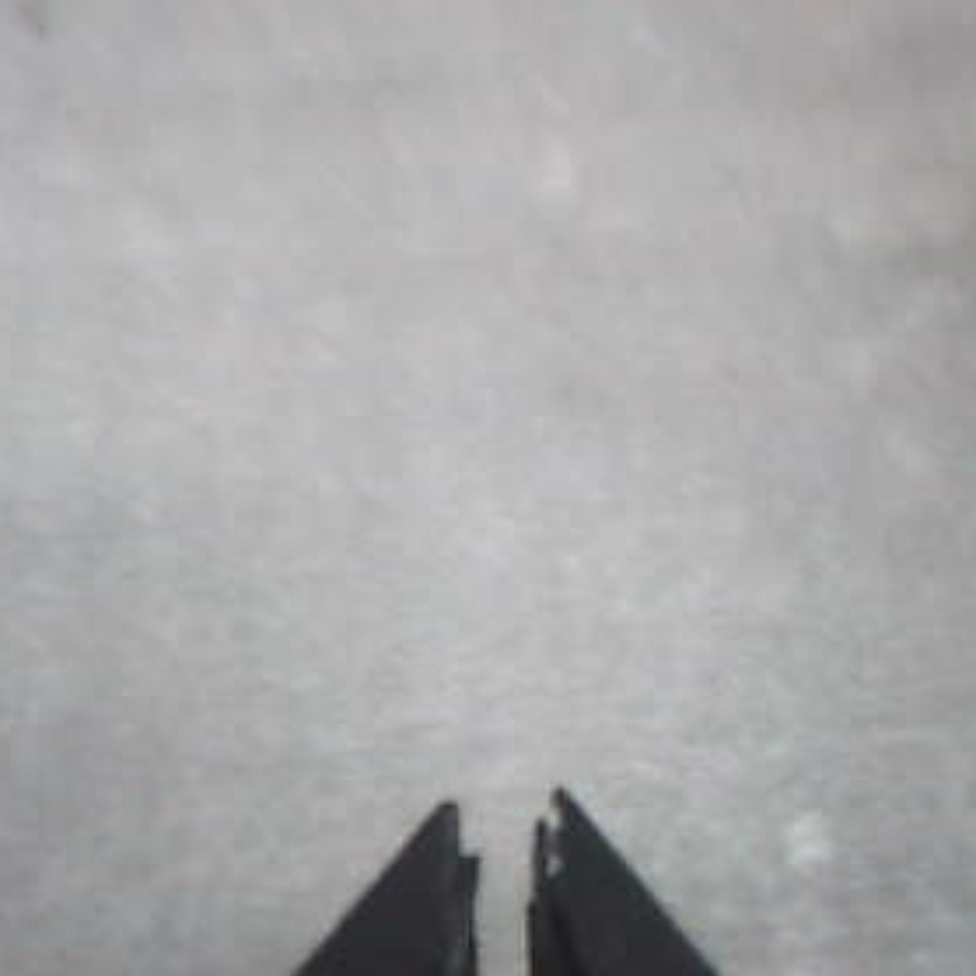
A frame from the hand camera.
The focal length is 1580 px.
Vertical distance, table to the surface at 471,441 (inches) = 0.0
